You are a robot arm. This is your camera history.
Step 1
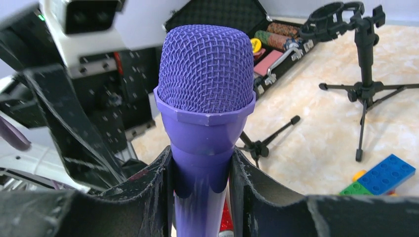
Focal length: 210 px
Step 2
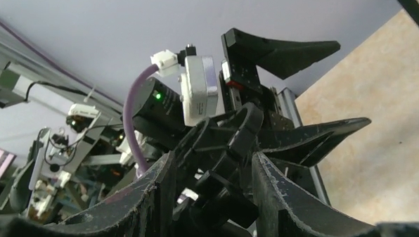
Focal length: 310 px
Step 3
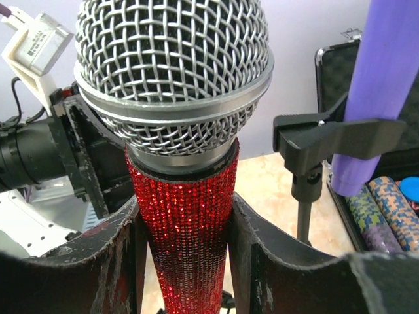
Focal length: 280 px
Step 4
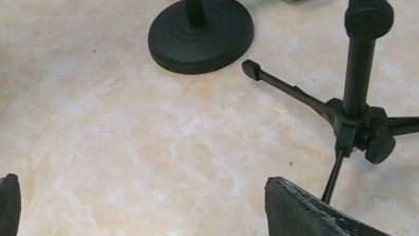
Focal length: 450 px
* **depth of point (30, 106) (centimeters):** 45
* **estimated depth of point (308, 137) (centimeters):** 38
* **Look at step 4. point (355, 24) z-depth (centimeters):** 24
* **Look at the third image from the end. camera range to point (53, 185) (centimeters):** 306
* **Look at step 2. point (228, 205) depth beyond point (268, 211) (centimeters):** 3
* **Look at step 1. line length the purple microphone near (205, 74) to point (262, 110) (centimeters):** 49
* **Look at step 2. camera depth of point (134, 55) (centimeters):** 67
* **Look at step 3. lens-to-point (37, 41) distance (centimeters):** 20
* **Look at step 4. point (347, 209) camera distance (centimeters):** 34
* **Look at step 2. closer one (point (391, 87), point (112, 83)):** point (391, 87)
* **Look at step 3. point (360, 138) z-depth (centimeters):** 19
